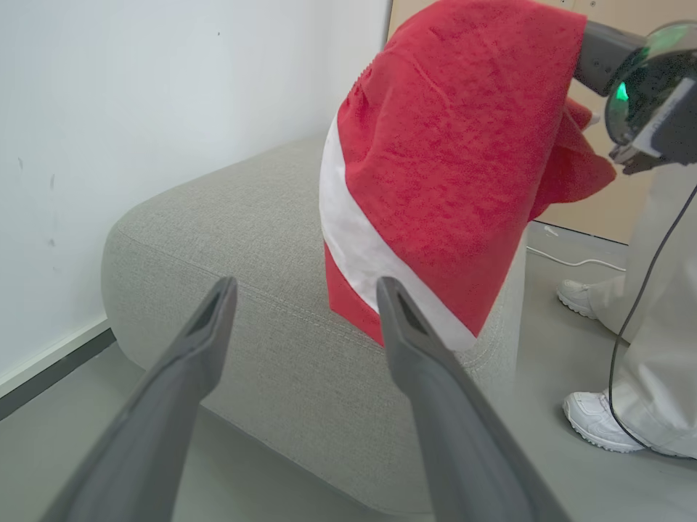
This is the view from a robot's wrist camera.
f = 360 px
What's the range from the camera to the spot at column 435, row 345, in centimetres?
8.9 centimetres
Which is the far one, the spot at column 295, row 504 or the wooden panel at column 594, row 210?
the wooden panel at column 594, row 210
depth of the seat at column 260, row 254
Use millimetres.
415 millimetres
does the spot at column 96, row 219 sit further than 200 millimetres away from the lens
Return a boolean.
true
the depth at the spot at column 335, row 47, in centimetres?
111.9 centimetres
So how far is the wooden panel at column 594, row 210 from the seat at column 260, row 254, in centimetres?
141.4 centimetres
